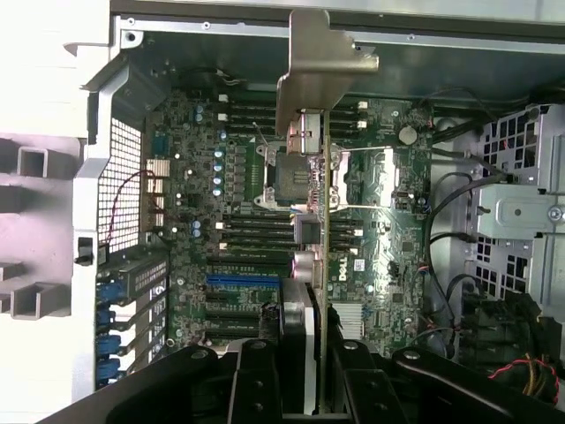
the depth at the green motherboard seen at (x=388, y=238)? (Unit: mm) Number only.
384
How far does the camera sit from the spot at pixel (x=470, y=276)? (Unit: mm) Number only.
371
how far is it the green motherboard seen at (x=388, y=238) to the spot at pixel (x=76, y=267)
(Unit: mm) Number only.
298
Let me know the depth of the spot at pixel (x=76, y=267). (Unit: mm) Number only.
233
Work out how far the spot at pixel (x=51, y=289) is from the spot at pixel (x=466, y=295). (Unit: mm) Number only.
437
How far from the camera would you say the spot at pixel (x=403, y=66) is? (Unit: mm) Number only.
284
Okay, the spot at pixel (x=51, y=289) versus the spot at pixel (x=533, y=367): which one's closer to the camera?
spot at pixel (x=533, y=367)
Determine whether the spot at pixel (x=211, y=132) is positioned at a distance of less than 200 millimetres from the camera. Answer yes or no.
no
